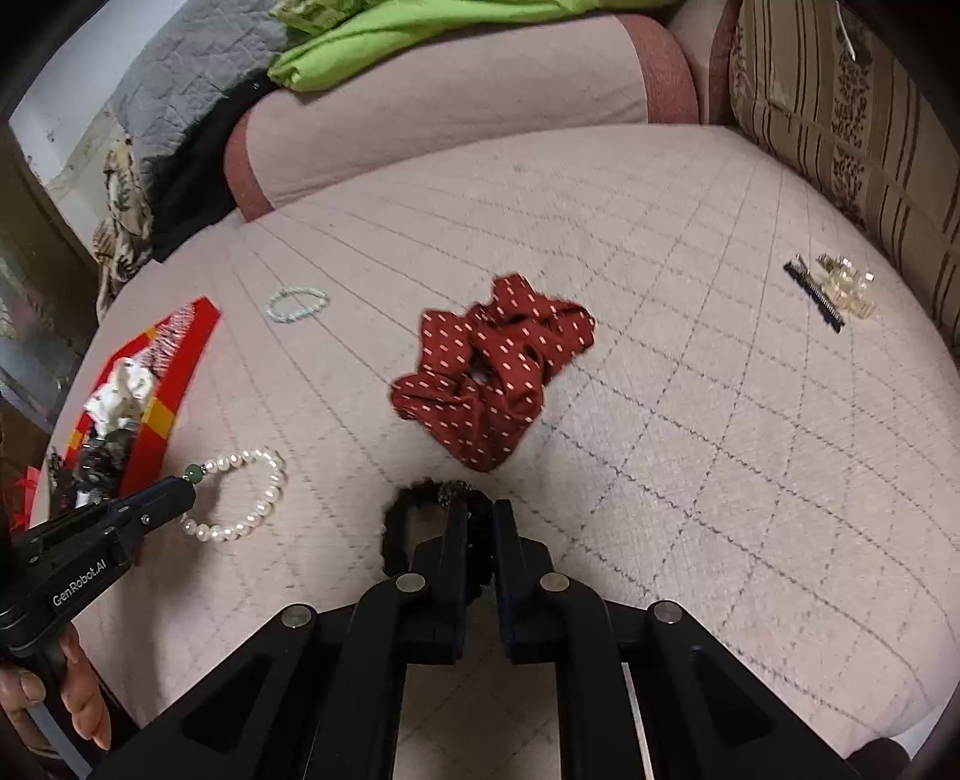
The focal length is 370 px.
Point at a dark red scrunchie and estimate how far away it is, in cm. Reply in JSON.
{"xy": [518, 339], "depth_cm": 15.2}
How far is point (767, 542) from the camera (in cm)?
10.4
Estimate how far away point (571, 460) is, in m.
0.15
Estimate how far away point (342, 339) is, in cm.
23.3
